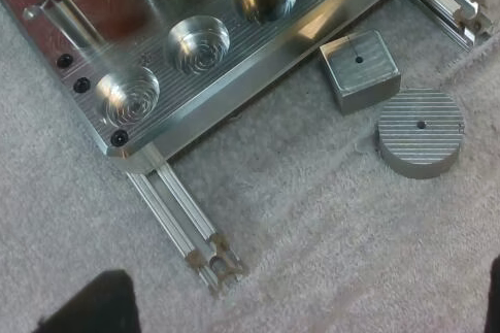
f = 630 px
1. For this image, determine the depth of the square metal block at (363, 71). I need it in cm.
about 39 cm
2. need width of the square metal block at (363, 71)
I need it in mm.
about 41 mm
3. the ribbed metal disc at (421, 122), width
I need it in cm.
about 5 cm
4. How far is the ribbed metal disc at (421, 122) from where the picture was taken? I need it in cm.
about 37 cm
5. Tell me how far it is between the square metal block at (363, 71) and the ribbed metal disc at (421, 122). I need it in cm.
about 5 cm
